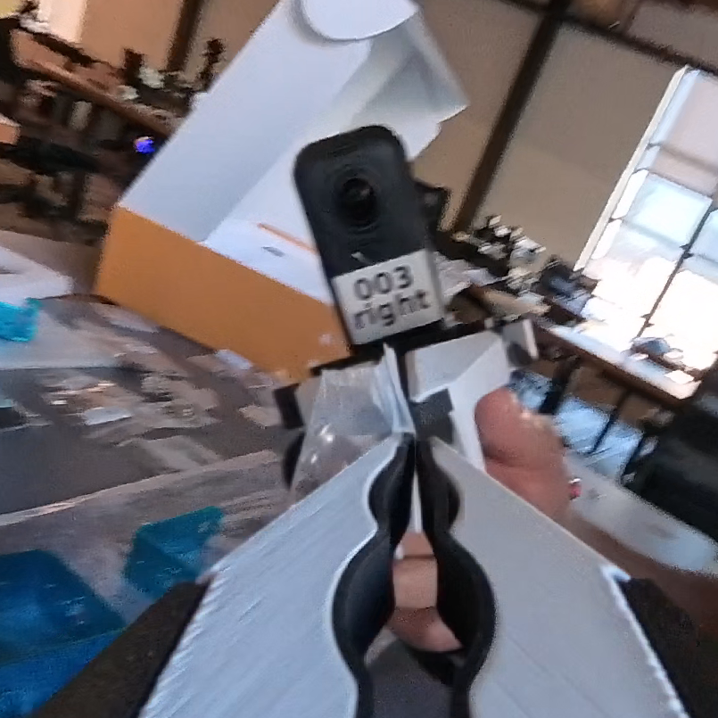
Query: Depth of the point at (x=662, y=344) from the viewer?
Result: 422.7 cm
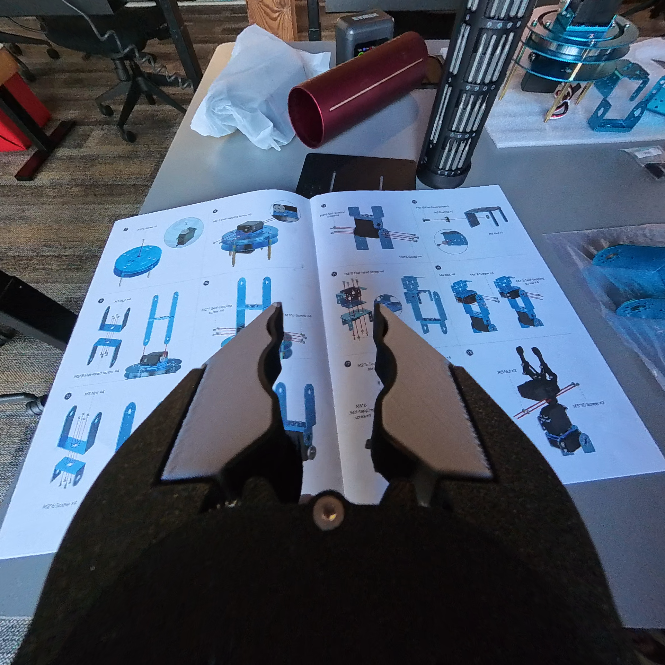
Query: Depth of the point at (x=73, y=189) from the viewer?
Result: 149.9 cm
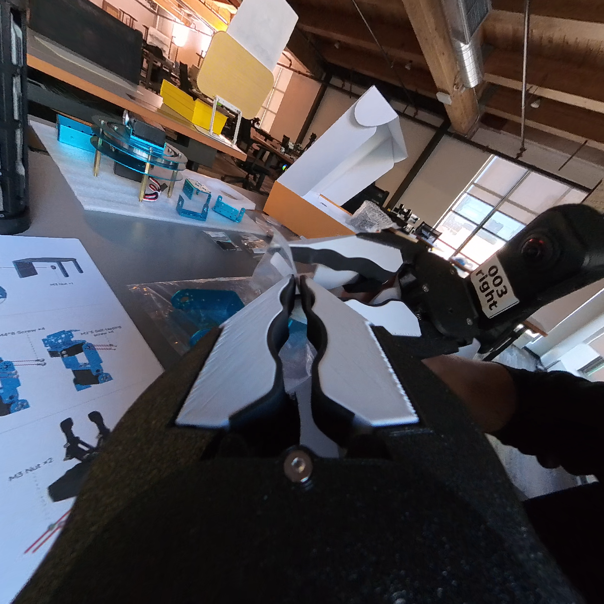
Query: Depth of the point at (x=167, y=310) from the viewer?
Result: 24.6 cm
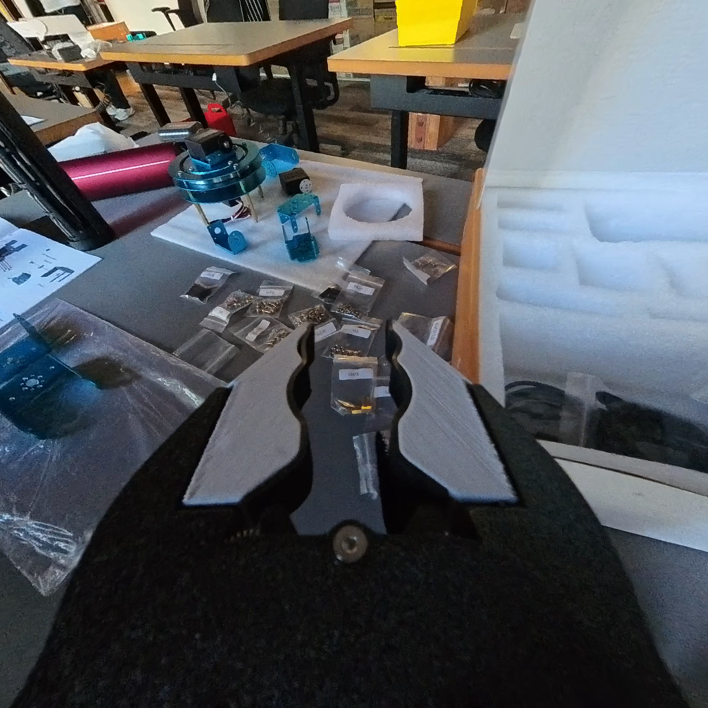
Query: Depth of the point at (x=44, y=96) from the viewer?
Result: 273.0 cm
